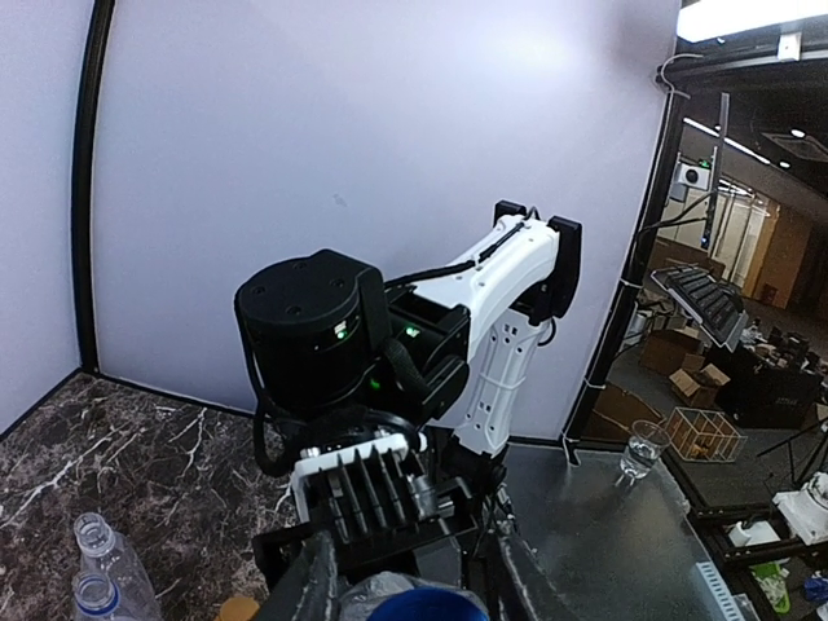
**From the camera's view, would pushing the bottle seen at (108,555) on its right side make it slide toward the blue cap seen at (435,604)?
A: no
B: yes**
A

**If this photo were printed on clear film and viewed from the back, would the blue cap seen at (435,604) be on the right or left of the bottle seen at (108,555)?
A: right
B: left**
B

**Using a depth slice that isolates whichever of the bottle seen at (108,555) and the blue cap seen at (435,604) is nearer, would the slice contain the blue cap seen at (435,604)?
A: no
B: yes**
B

